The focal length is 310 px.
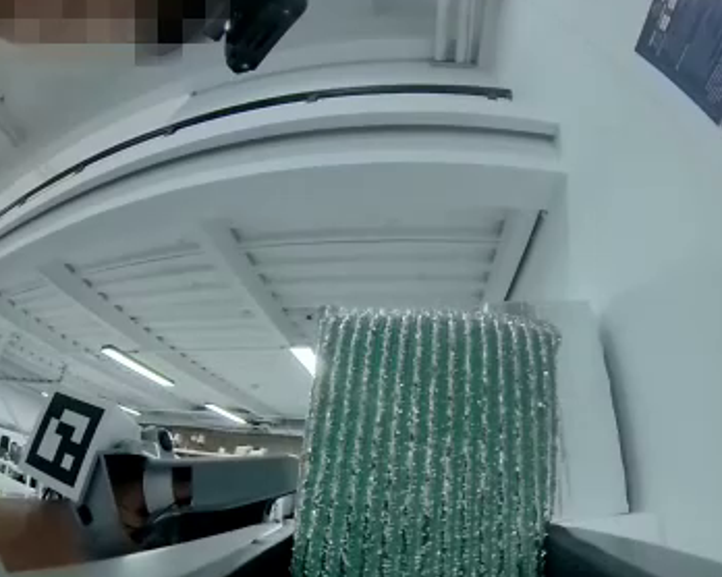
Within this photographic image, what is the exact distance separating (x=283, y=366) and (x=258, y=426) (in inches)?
100.07

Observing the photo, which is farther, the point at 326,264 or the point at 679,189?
the point at 326,264

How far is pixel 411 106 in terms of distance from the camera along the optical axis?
4.914 ft

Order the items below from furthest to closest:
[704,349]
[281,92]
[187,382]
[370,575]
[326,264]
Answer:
[187,382]
[326,264]
[281,92]
[704,349]
[370,575]

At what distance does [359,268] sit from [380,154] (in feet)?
3.322

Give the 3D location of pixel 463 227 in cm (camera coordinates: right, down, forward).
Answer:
(62.9, -40.2, 193.7)

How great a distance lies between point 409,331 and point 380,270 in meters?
2.219

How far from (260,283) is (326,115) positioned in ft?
4.506

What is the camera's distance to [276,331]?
2.753 metres

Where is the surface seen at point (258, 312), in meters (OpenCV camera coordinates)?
(-0.838, 0.174, 2.572)

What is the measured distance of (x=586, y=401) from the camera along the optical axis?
0.688 m

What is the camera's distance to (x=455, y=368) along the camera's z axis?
0.100 metres

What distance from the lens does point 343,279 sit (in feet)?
7.976

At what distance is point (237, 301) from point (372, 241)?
1363 mm

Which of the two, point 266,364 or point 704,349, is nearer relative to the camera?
point 704,349

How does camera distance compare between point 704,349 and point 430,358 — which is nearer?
point 430,358

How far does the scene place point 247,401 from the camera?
4787 mm

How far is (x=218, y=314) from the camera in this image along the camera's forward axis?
2916 millimetres

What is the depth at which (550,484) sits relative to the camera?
2.96 inches

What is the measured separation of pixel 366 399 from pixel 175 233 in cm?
207.6

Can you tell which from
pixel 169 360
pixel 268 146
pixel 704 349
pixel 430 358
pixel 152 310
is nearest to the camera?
pixel 430 358

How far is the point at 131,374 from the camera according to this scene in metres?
4.015

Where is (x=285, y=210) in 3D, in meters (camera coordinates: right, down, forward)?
(-0.386, -0.401, 1.655)
